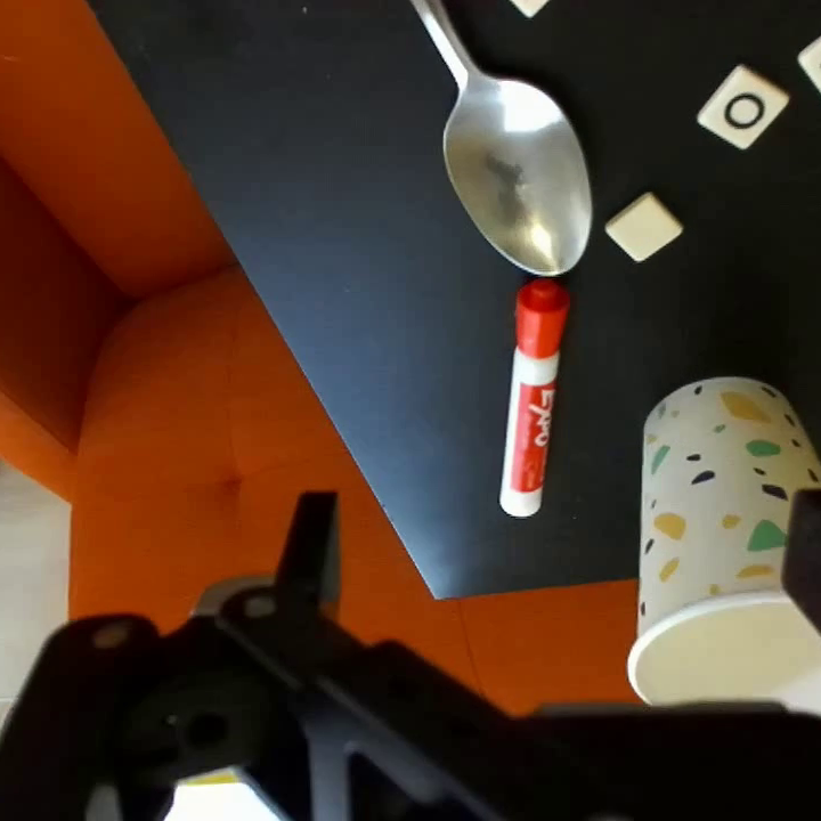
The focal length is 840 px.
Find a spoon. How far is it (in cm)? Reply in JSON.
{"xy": [520, 170], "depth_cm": 26.3}
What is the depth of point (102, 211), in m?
0.827
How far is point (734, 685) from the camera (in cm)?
28.4
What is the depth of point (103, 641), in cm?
10.5
